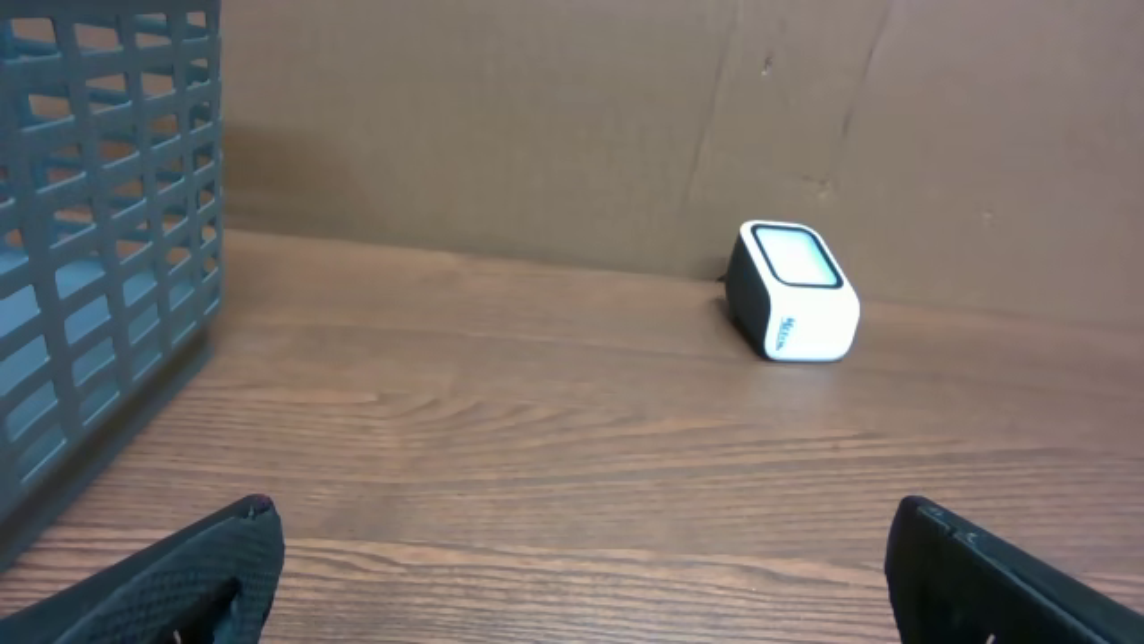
If a curtain were drawn across the photo starting from the left edge, would the grey basket located at 90,235 be hidden before the centre is?
yes
Before grasping, the arm should get the white scanner into the image centre. Should the camera yaw left or right?
right
Would the grey basket located at 90,235 mostly fit inside a crop of the image's left half?
yes
